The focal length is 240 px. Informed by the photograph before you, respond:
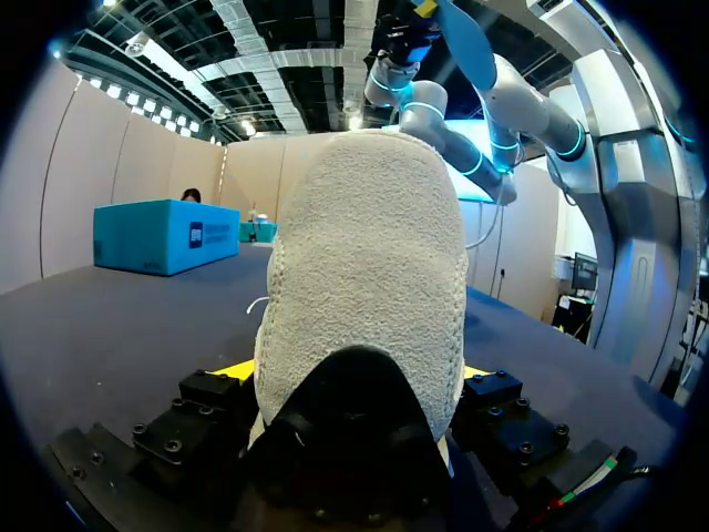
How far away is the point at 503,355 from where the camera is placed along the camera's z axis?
190 mm

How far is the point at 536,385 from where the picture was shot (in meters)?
0.13

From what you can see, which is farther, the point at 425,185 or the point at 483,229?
the point at 483,229

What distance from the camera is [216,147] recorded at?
219.9 centimetres

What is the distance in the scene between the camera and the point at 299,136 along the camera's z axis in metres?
2.19

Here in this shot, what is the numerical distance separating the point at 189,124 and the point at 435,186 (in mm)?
6527

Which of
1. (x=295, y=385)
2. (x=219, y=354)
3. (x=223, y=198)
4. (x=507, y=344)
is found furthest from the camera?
(x=223, y=198)

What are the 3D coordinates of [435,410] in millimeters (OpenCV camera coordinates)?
(26, 44, 61)

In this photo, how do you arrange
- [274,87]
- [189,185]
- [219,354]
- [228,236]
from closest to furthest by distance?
[219,354] < [228,236] < [189,185] < [274,87]

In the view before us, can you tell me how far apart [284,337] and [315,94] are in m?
5.96

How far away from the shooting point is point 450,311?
68mm

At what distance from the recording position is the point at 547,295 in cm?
210.4

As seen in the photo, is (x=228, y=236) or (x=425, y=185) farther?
(x=228, y=236)

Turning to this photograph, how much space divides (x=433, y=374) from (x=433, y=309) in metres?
0.02

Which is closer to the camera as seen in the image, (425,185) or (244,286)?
(425,185)

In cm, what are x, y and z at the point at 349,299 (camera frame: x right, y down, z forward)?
(-0.1, 0.8, 6.6)

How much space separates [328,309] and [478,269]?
96.98 inches

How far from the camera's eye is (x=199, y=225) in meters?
0.43

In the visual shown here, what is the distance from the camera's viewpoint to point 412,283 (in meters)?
0.07

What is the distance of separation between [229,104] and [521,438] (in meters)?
6.50

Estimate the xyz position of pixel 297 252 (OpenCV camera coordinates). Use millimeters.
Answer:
(-17, -6, 71)

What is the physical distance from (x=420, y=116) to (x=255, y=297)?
50.4 centimetres

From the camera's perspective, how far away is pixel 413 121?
1.459 ft
